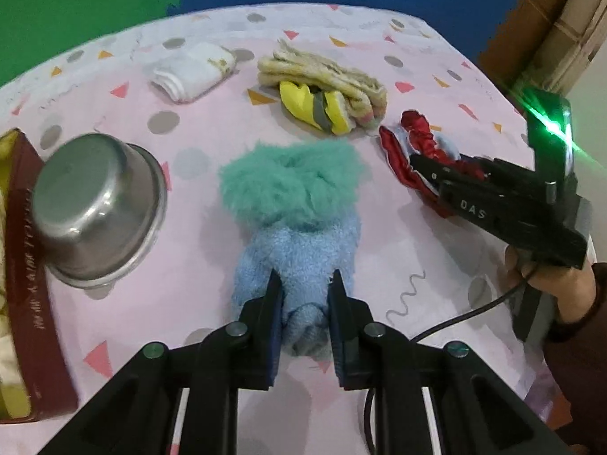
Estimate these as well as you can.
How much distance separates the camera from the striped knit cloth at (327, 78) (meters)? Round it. I'd say 0.21 m.
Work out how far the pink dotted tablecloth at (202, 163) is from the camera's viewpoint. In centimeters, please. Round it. Roughly 21 cm.
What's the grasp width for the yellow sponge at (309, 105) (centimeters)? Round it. About 3 cm across.
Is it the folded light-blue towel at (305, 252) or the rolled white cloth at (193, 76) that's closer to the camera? the folded light-blue towel
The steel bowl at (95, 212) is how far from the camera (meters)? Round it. Its depth is about 0.13 m.
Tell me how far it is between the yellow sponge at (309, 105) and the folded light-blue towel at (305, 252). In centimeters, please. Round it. I get 15 cm.
